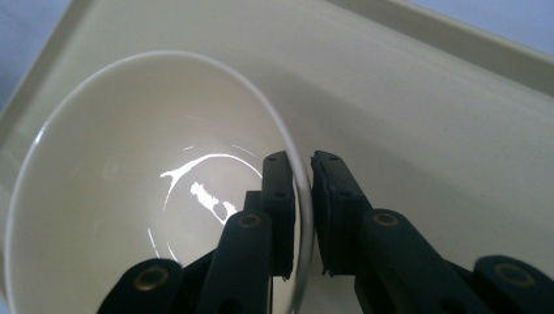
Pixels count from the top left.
Can the camera see the bowl right now? Write 1 for yes and 0 for no. Answer: 1
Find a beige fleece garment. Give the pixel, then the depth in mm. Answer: This photo doesn't show any beige fleece garment.
